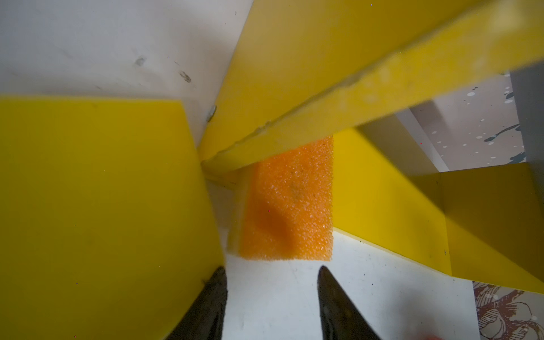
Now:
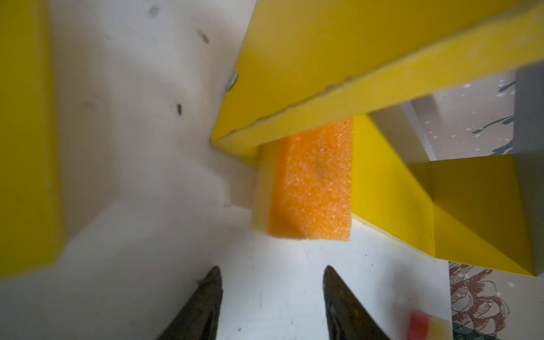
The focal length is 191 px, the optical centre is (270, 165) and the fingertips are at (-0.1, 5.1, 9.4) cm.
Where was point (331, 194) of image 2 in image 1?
[308, 214]
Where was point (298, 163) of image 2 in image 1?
[269, 186]
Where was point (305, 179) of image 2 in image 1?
[276, 201]
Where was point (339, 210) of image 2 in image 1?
[317, 229]
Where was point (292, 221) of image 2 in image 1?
[264, 242]
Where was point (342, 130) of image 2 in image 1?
[320, 151]
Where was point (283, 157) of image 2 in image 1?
[253, 182]
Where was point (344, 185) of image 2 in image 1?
[323, 205]
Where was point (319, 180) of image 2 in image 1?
[293, 202]
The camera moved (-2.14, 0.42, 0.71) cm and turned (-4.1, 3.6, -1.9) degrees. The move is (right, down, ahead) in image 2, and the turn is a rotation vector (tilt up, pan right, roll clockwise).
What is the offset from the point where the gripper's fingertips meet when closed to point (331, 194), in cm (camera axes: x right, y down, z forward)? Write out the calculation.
Match in image 1: (308, 214)
Lens distortion: small
With the camera's turn undone = (308, 214) rotated by (4.1, -3.6, 1.9) degrees = (294, 200)
Parallax in x = 294 - 331 = -37 px
Pixels from centre = 294 - 270 = 24 px
Depth = (focal length · move right - pixels from centre · move ahead) / parallax = (191 · (-2.14) - 24 · 0.71) / (-37) = (-408.74 - 17.04) / (-37) = -425.78 / (-37) = 11.5 cm
Right of the camera ≈ 3.6 cm
Down from the camera ≈ 1.6 cm
Offset = (right, down, depth) - fingertips = (3.6, 1.6, 11.5) - (-0.1, 5.1, 9.4) = (3.7, -3.5, 2.1) cm
Between the fingers? no
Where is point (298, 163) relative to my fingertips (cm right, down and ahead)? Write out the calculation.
Match in image 1: (269, 186)
Lens distortion: small
With the camera's turn undone = (269, 186) rotated by (4.1, -3.6, 1.9) degrees = (257, 172)
Parallax in x = 257 - 298 = -41 px
Pixels from centre = 257 - 270 = -13 px
Depth = (focal length · move right - pixels from centre · move ahead) / parallax = (191 · (-2.14) - (-13) · 0.71) / (-41) = (-408.74 - (-9.23)) / (-41) = -399.51 / (-41) = 9.7 cm
Right of the camera = (x - centre x) · depth / focal length = (298 - 270) · 9.7 / 191 = 1.4 cm
Down from the camera = (y - centre y) · depth / focal length = (163 - 165) · 9.7 / 191 = -0.1 cm
Offset = (right, down, depth) - fingertips = (1.4, -0.1, 9.7) - (-0.1, 5.1, 9.4) = (1.5, -5.2, 0.3) cm
Between the fingers? no
